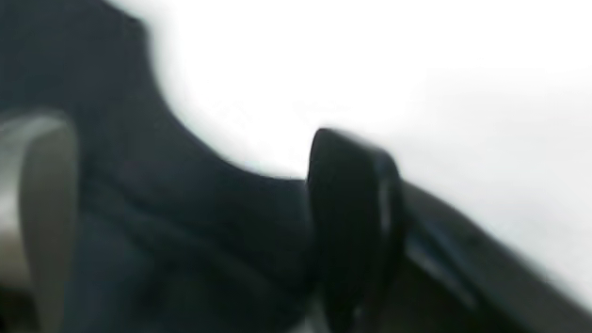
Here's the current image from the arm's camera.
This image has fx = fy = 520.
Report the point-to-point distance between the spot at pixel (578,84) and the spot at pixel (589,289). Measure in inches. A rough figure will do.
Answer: roughly 3 inches
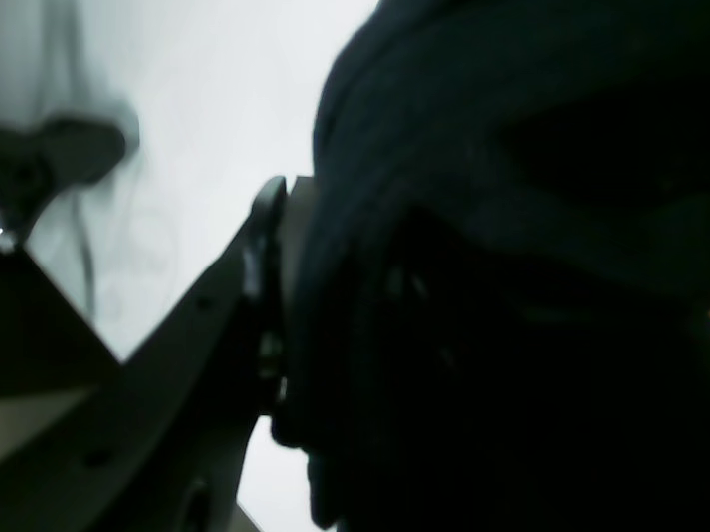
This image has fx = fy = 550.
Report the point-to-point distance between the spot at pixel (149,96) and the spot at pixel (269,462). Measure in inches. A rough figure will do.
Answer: roughly 9 inches
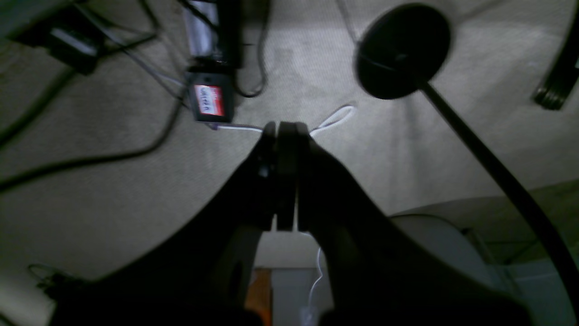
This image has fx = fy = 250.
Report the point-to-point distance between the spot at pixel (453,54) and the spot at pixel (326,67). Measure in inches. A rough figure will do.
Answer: roughly 10 inches
